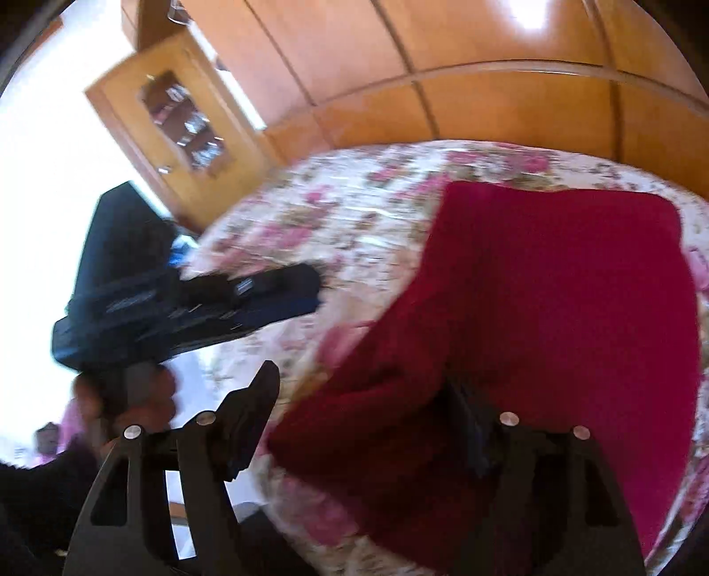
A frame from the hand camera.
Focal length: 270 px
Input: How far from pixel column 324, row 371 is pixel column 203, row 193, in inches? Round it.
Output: 86 inches
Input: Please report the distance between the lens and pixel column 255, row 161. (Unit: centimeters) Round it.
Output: 180 centimeters
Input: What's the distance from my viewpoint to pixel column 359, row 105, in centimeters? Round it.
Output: 55 centimeters
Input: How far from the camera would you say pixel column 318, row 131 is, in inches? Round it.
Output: 29 inches
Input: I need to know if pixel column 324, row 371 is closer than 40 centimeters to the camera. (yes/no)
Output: Yes
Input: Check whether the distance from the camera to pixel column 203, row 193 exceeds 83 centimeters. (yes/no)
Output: Yes
